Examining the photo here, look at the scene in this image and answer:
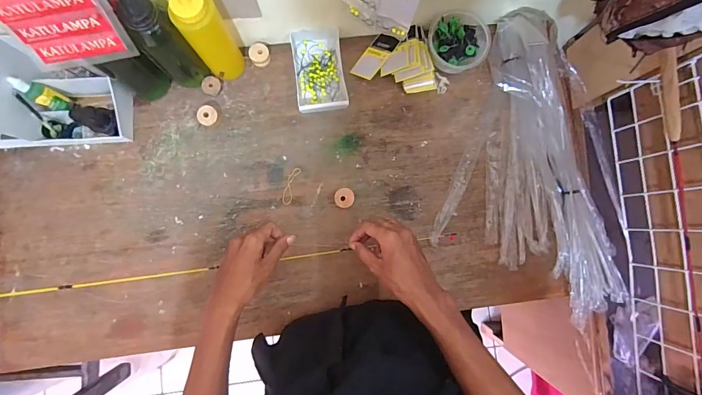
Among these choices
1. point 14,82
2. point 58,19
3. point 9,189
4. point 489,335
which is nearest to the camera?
point 58,19

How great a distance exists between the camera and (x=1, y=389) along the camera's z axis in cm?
103.2

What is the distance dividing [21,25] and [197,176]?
0.285 m

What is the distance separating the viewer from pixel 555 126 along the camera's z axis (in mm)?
589

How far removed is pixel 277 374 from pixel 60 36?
1.590ft

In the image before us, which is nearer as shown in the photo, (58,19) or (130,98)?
(58,19)

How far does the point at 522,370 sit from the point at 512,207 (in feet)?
3.109

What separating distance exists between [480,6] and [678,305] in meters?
0.549

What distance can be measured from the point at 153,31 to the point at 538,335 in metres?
1.029

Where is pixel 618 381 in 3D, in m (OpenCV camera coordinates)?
(0.499, 0.342, 0.684)

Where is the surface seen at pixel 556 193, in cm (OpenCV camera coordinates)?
(34.0, -0.8, 59.9)

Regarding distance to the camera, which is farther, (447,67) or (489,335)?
(489,335)

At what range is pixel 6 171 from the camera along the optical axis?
0.595 metres

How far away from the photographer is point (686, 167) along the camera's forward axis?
507 mm

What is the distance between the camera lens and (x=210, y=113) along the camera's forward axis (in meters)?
0.601

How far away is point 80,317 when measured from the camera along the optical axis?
1.931 feet

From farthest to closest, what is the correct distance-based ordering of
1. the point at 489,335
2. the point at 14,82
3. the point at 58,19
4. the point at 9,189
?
the point at 489,335 > the point at 9,189 > the point at 14,82 > the point at 58,19

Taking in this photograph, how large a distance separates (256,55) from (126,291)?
445 mm

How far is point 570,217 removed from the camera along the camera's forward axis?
0.591 metres

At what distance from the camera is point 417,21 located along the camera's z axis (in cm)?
60.4

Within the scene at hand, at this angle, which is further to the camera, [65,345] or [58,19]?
[65,345]

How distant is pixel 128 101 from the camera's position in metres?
0.596

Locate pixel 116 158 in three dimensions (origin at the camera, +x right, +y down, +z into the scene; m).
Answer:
(-0.394, -0.066, 0.611)
